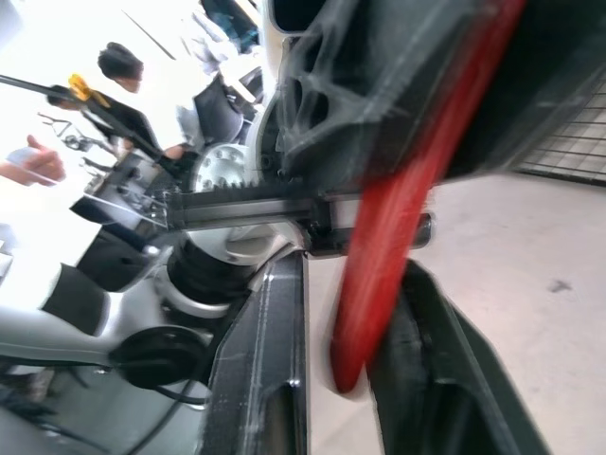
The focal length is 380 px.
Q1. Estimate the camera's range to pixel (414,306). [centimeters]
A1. 6.6 centimeters

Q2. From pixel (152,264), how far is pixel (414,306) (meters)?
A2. 0.253 meters

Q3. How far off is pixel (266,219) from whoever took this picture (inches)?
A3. 4.0 inches

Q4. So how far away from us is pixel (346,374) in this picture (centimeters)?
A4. 6.8 centimeters

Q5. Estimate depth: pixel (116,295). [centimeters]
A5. 28.2 centimeters

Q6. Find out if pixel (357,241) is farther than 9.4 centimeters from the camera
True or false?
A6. false

